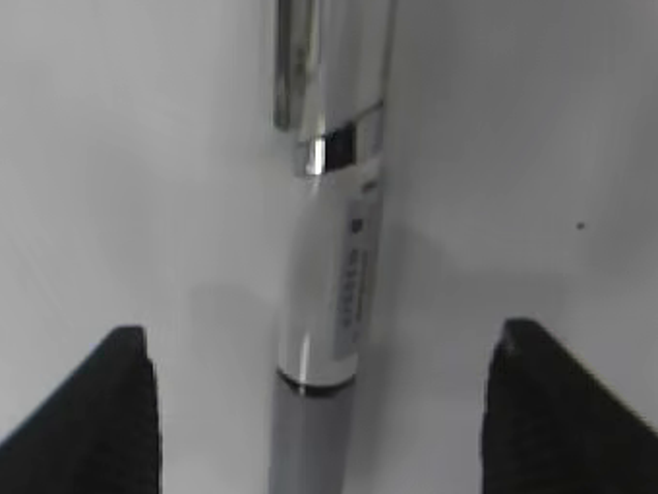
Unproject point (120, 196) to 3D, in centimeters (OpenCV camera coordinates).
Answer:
(-3.0, -0.7, 13.8)

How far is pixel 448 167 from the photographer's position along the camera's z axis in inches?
5.16

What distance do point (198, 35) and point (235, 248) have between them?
0.105ft

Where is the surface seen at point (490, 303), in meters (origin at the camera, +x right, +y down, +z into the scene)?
(0.023, 0.008, 0.139)

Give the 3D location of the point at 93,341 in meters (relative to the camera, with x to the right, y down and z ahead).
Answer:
(-0.036, 0.014, 0.149)

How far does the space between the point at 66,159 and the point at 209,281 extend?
0.090ft

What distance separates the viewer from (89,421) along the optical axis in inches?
3.68

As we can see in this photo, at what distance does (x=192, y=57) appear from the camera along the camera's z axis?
0.418 ft

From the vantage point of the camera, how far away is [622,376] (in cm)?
14.3

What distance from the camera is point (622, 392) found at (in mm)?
144

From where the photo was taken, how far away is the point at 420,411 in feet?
0.489

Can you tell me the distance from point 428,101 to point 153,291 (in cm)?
5.1

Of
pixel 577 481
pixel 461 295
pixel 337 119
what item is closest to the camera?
pixel 577 481

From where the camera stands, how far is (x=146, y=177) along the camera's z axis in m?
0.136

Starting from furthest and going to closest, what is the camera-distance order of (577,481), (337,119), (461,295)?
1. (461,295)
2. (337,119)
3. (577,481)

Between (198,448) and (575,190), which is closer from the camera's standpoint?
(575,190)

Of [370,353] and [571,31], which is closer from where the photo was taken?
[571,31]

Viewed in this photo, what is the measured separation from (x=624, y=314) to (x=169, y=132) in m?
0.070

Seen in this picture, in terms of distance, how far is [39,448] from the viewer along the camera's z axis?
0.089 meters

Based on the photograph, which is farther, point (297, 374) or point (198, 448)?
point (198, 448)

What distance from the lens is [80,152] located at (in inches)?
5.33

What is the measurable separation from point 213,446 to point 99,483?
0.207 feet
